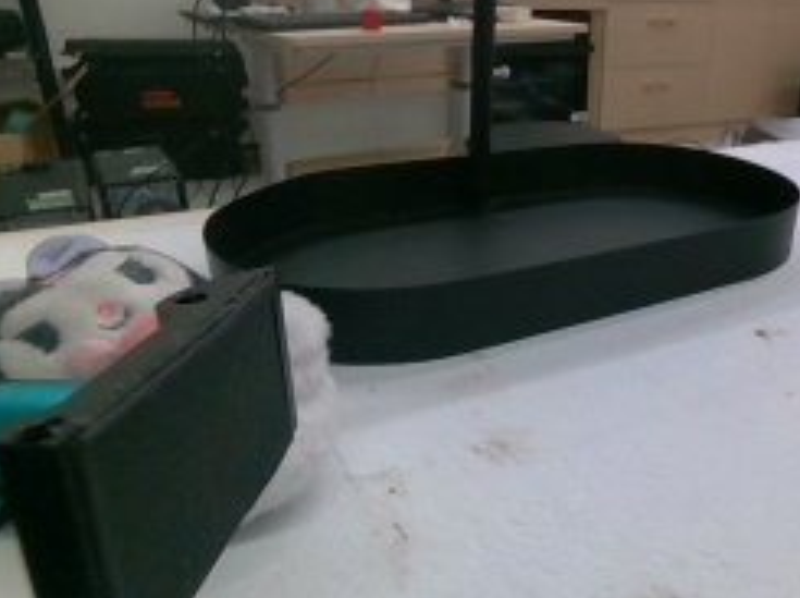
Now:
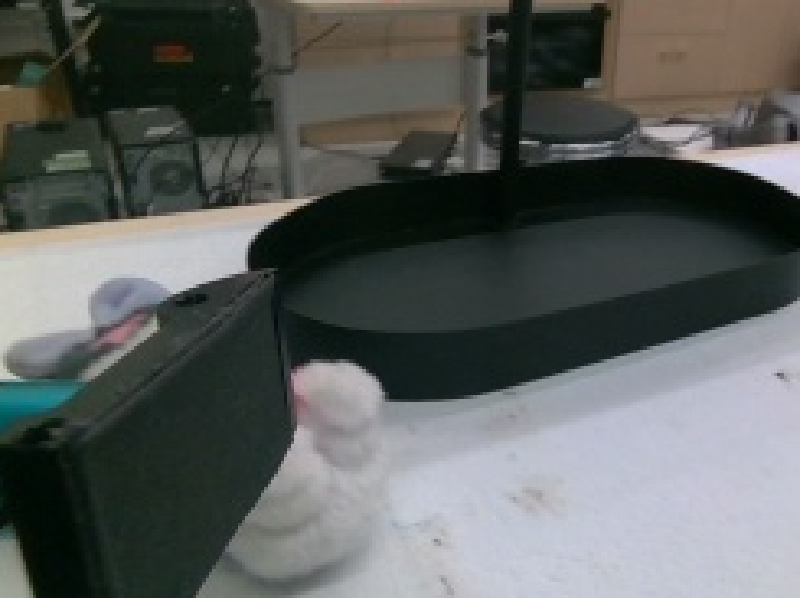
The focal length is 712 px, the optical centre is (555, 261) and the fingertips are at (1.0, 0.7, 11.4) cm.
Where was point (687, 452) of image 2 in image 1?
[662, 404]
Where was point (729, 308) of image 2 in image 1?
[707, 276]
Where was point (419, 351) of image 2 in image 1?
[380, 309]
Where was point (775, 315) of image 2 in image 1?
[755, 282]
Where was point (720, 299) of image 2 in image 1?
[697, 265]
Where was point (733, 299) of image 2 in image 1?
[710, 266]
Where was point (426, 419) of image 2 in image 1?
[387, 381]
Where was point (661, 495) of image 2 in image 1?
[634, 442]
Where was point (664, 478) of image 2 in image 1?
[638, 428]
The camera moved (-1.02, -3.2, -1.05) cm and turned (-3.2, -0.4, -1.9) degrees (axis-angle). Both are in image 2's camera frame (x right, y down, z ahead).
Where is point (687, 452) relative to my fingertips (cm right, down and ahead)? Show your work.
In image 1: (662, 404)
Lens distortion: small
With the camera's turn undone = (662, 404) rotated by (3.2, 0.4, 1.9) degrees = (662, 367)
Shift in y = 367 - 452 = -85 px
Pixels from centre = 367 - 261 = 106 px
Depth = (focal length * move down - pixels from centre * move ahead) / shift = (712 * (-3.2) - 106 * (-1.05)) / (-85) = (-2278.4 - (-111.3)) / (-85) = -2167.1 / (-85) = 25.5 cm
Right of the camera = (x - centre x) * depth / focal length = (687 - 555) * 25.5 / 712 = 4.7 cm
Down from the camera = (y - centre y) * depth / focal length = (452 - 261) * 25.5 / 712 = 6.8 cm
Offset = (right, down, depth) - fingertips = (4.7, 6.8, 25.5) - (1.0, 0.7, 11.4) = (3.7, 6.1, 14.1) cm
Would closing now pinch that exact spot? no
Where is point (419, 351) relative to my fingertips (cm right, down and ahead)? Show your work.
In image 1: (380, 309)
Lens distortion: small
With the camera's turn undone = (380, 309) rotated by (3.2, 0.4, 1.9) degrees = (385, 263)
Shift in y = 263 - 351 = -88 px
Pixels from centre = 263 - 261 = 2 px
Depth = (focal length * move down - pixels from centre * move ahead) / shift = (712 * (-3.2) - 2 * (-1.05)) / (-88) = (-2278.4 - (-2.1)) / (-88) = -2276.3 / (-88) = 25.9 cm
Right of the camera = (x - centre x) * depth / focal length = (419 - 555) * 25.9 / 712 = -4.9 cm
Down from the camera = (y - centre y) * depth / focal length = (351 - 261) * 25.9 / 712 = 3.3 cm
Offset = (right, down, depth) - fingertips = (-4.9, 3.3, 25.9) - (1.0, 0.7, 11.4) = (-5.9, 2.6, 14.5) cm
Would closing now pinch that exact spot? no
